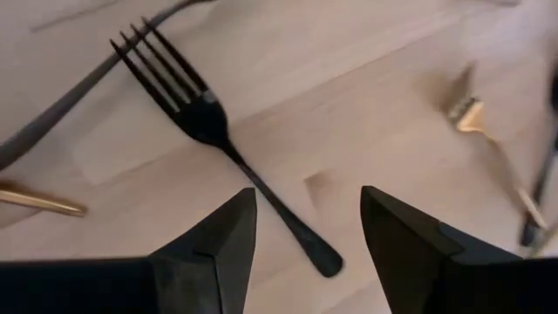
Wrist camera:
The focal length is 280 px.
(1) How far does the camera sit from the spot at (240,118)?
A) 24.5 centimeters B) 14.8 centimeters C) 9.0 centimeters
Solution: B)
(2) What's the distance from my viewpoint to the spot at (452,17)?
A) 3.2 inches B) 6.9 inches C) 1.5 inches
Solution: B)
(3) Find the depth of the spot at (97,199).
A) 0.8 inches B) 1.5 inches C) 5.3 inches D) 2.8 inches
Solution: C)
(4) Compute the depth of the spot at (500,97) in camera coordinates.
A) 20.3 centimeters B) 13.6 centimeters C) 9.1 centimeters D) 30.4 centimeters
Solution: A)
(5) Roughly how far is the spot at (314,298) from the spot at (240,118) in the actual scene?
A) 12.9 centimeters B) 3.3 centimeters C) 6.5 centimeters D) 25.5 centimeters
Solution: A)
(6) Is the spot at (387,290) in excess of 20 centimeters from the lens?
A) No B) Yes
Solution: A)
